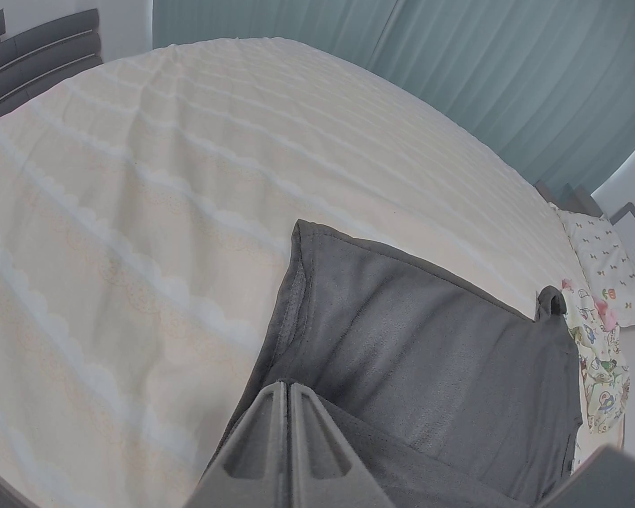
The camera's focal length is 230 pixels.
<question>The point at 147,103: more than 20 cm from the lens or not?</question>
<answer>Yes</answer>
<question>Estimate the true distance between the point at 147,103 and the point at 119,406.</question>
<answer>37.2 cm</answer>
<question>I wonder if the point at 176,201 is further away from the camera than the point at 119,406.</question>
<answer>Yes</answer>
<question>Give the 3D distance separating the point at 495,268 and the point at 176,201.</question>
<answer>42.2 cm</answer>
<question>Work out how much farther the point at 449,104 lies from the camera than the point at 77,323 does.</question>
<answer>103.6 cm</answer>
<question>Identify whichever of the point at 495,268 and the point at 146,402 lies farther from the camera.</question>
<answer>The point at 495,268</answer>
